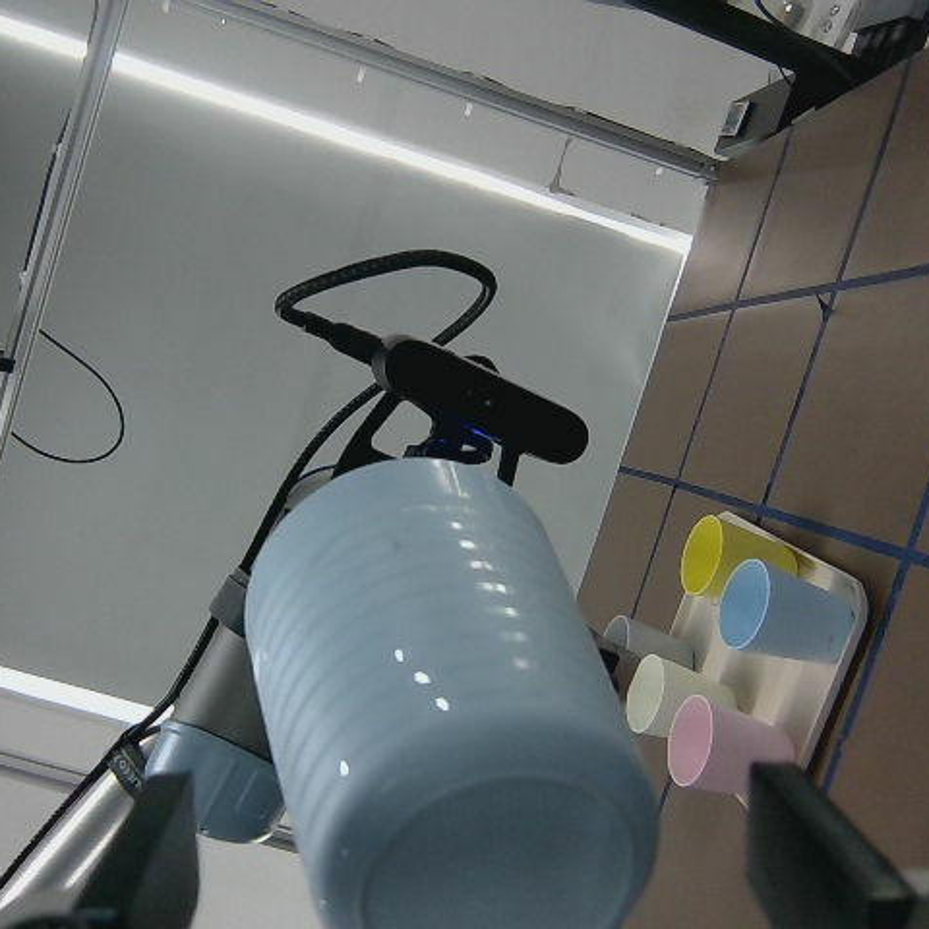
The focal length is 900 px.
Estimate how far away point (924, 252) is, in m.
0.779
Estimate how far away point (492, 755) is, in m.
0.163
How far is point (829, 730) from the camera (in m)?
0.716
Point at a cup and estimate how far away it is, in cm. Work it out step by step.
Position in the image: (773, 614)
Edge pixels: (770, 653), (800, 581)
Apparent span = sqrt((800 - 770)^2 + (653 - 581)^2) = 78 px
True span: about 6.2 cm
Depth = focal length * true span / apparent span = 900 * 6.2 / 78 = 71.5 cm
